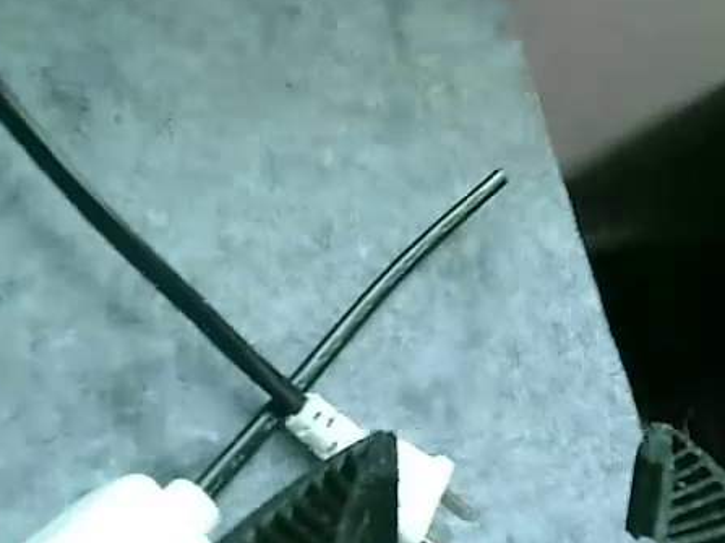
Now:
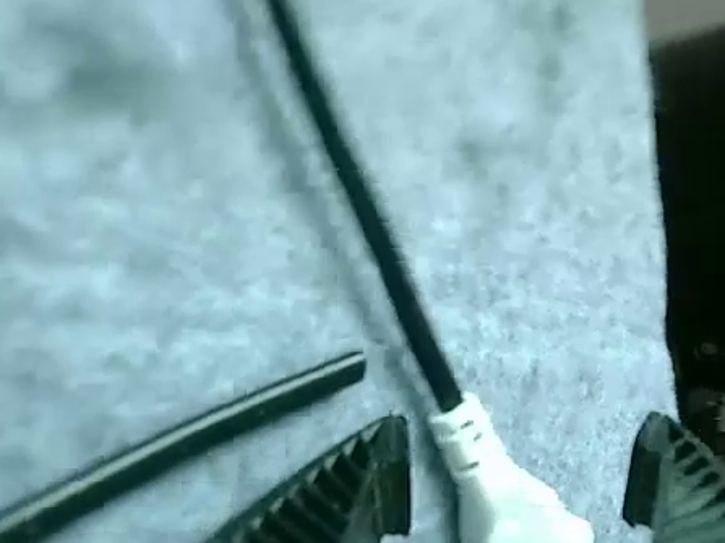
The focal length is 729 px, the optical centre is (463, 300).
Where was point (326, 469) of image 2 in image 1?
on the gripper
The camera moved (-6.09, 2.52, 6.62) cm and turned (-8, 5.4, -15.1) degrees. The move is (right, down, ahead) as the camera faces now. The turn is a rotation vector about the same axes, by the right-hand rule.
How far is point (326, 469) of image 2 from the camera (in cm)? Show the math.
Match in image 1: it moves with the camera, so can't triangulate
Depth ≈ 11.2 cm
